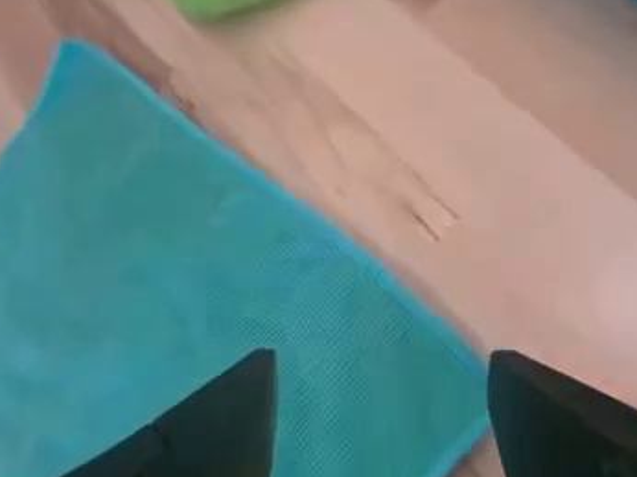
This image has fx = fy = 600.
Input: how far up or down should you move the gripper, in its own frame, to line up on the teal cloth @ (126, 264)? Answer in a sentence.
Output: Shift 4 centimetres down.
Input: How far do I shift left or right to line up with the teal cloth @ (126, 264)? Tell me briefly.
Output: Roughly 10 centimetres left for the teal cloth.
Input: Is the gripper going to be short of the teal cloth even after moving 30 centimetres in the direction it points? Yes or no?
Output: no
